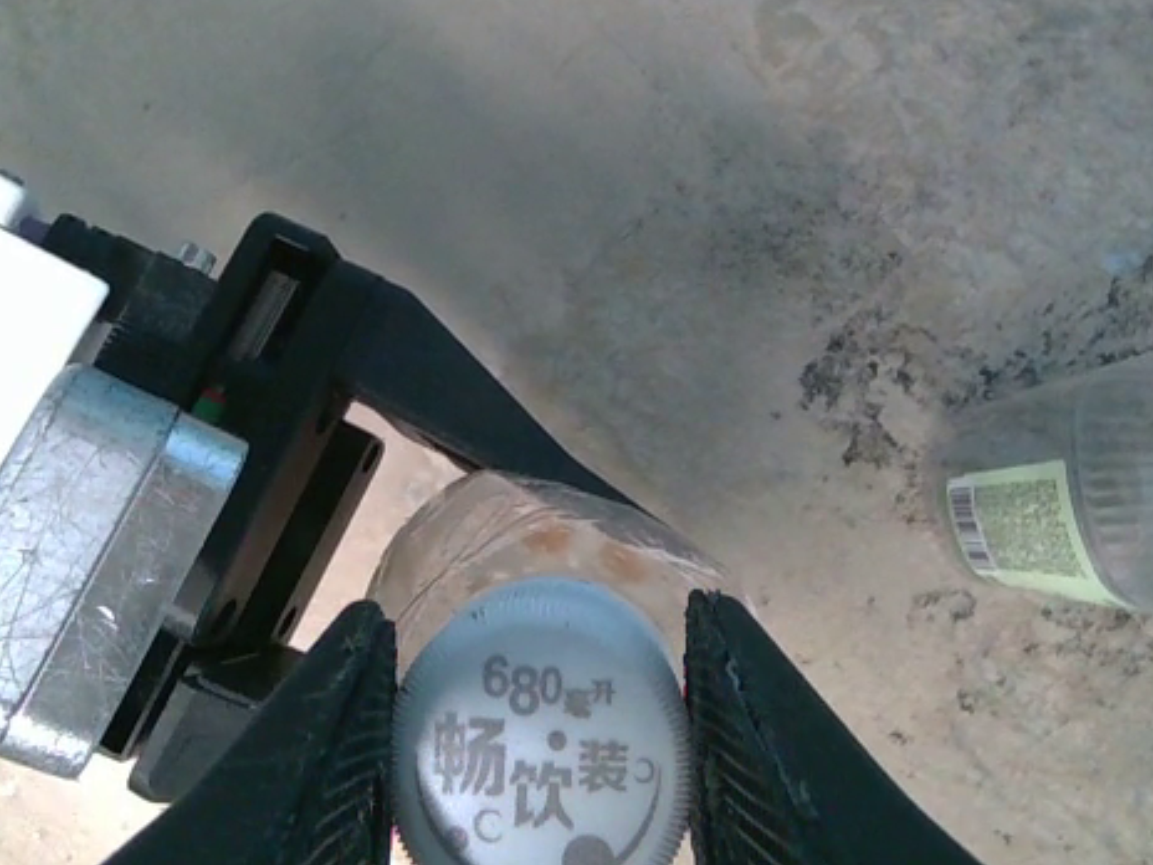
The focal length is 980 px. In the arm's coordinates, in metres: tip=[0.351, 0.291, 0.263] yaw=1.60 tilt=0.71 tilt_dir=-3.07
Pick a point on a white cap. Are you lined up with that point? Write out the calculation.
White cap: at (537, 784)
Spot straight below the gripper: (544, 649)
Gap right in the picture ≈ 0.000 m
Gap up in the picture ≈ -0.011 m
Picture right, in the arm's axes = (cos(yaw), sin(yaw)) = (cos(1.60), sin(1.60)) = (-0.029, 1.000)
Picture up, in the arm's axes = (-sin(yaw), cos(yaw)) = (-1.000, -0.029)
Move = gap right × picture right + gap up × picture up = 0.000 × (-0.029, 1.000) + (-0.011) × (-1.000, -0.029) = (0.011, 0.000) m
Goal = tip + move = (0.351, 0.291) + (0.011, 0.000) = (0.362, 0.291) m
Distance to move = √(0.011² + 0.000²) = 0.011 m
Lined up (within 0.02 m)? 0.011 < 0.02, so yes
